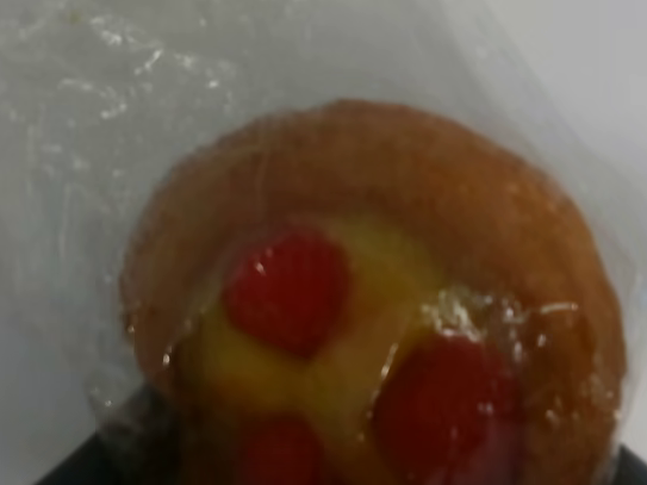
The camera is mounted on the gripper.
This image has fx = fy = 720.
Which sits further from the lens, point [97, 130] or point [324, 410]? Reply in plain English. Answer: Probably point [97, 130].
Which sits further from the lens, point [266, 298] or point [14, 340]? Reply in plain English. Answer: Probably point [14, 340].
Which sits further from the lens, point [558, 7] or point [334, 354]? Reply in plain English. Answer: Probably point [558, 7].
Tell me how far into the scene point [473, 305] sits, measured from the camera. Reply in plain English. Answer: About 0.095 m from the camera.
